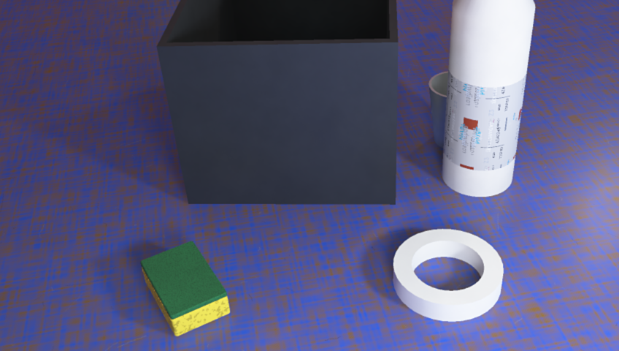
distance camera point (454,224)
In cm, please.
~87.4 centimetres

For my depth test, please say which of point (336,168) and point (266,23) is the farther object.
point (266,23)

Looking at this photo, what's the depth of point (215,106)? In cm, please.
~84.2 centimetres

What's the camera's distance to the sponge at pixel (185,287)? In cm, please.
~77.1 centimetres

